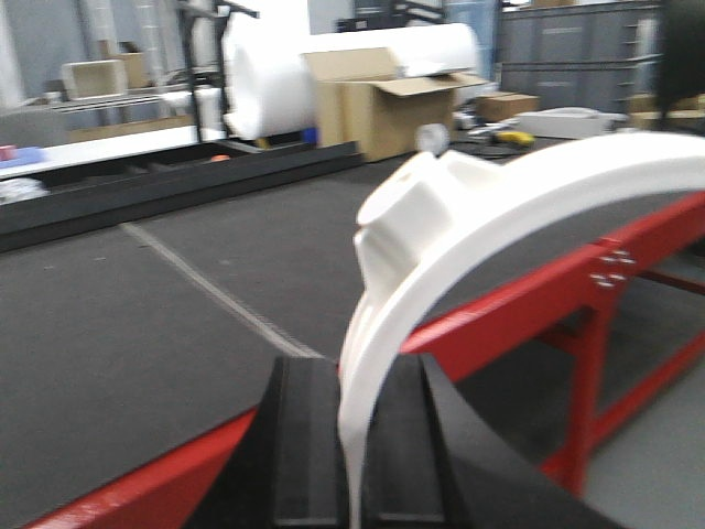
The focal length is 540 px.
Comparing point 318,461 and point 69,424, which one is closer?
point 318,461

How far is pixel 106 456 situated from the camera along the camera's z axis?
1.919ft

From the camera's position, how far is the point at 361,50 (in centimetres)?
200.9

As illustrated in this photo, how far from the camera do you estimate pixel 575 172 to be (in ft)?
0.320

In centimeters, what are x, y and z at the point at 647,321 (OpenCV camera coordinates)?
(115.1, 29.4, 215.7)

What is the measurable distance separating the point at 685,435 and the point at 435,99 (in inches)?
50.56

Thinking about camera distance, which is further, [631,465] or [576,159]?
[631,465]

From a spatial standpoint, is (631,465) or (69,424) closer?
(69,424)

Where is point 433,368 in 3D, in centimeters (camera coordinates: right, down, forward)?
(1.6, 2.5, 11.0)

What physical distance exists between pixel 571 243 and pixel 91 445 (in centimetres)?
81.7

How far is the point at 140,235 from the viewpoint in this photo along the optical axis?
50.35 inches

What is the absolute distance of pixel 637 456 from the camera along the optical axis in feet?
5.120

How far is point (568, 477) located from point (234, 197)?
105.6 cm

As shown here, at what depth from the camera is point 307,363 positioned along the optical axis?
0.115 m

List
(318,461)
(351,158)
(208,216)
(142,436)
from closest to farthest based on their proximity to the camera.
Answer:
(318,461), (142,436), (208,216), (351,158)

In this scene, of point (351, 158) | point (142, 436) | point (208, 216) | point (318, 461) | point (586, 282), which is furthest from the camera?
point (351, 158)

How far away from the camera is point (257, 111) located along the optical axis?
199.4 centimetres

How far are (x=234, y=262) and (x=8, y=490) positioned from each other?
1.900ft

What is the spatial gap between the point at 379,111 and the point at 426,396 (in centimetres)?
166.6

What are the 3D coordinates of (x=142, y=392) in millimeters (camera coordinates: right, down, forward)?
(-265, 185, 694)

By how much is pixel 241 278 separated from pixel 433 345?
1.328 feet

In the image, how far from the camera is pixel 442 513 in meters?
0.077

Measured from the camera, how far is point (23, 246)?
1262 mm
